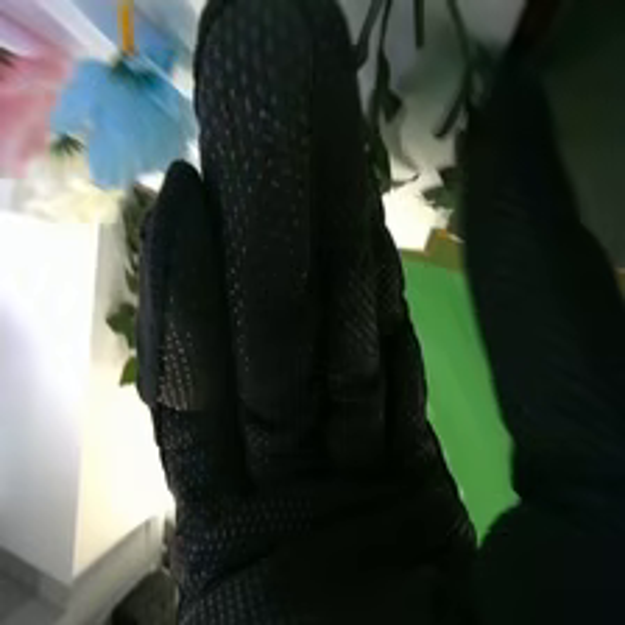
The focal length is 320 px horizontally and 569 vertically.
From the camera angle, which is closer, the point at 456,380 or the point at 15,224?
the point at 456,380

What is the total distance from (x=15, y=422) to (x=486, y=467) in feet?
11.756

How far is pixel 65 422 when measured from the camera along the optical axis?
8.717 ft

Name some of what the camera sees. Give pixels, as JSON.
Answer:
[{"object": "cream flower", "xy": [71, 188]}, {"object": "pink flower", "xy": [29, 104]}, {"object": "blue flower", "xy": [118, 118]}]

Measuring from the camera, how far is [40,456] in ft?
8.789

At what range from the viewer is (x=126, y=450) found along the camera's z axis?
3029mm

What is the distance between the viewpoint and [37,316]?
2684 millimetres

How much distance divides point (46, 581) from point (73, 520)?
38.9cm

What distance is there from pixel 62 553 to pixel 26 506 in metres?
0.402

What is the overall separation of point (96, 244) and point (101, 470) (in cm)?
114.6

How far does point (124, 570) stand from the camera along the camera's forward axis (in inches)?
123.17

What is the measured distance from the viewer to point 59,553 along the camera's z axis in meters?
2.663

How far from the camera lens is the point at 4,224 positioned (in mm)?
2717

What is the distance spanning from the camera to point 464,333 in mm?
1103

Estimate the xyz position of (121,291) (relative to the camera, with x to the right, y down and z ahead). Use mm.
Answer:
(-1754, -96, 2830)

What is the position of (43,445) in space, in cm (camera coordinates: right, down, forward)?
(-233.3, 64.9, 267.7)

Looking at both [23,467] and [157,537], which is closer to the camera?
[23,467]
